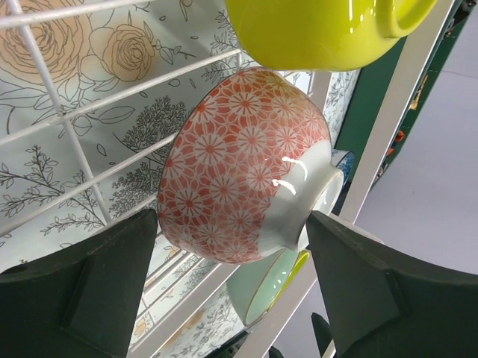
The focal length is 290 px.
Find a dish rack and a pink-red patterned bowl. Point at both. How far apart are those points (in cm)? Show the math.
Dish rack: at (417, 50), depth ~ 16.0 cm
Pink-red patterned bowl: at (248, 171), depth ~ 11.8 cm
Gap across the image ~ 11.8 cm
Depth gap = 16.0 - 11.8 = 4.2 cm
Straight-line distance = sqrt(gap across the image**2 + depth gap**2) = sqrt(11.8**2 + 4.2**2) = 12.5 cm
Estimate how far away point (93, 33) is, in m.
0.124
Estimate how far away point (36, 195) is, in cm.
13.7
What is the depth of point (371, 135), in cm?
20.5
